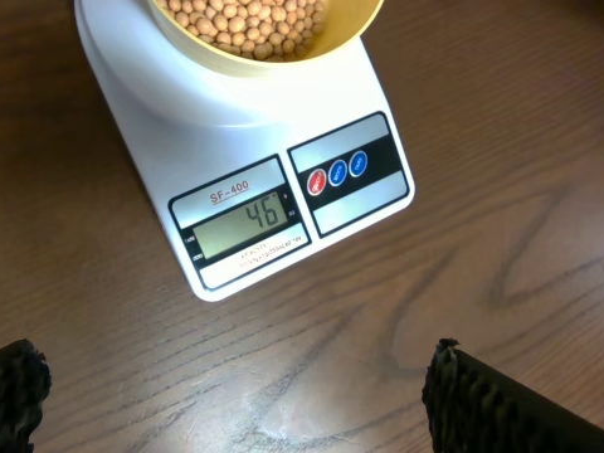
Input: In the gripper's frame, what's the up/down move from the current aim to the scale at 251,140?
Output: Up: 1.6 cm
Input: Would a 35 cm advance of the TCP along its approach vector fall short of the scale at 251,140?
A) Yes
B) No
Output: B)
Input: L/R offset to the scale at 251,140 from the tips?
Output: Right: 0.5 cm
